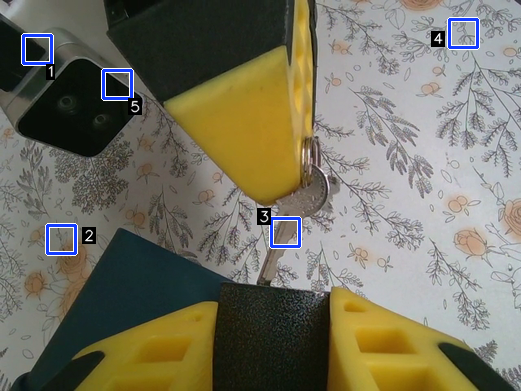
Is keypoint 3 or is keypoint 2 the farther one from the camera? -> Given keypoint 3 and keypoint 2, the farther one from the lens is keypoint 2.
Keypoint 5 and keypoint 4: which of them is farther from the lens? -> Looking at keypoint 5 and keypoint 4, the one further back is keypoint 4.
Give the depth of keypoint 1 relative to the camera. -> Relative to the camera, keypoint 1 sits at a depth of 4.5 inches.
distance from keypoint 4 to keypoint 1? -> Keypoint 4 and keypoint 1 sit about 12.0 inches from each other.
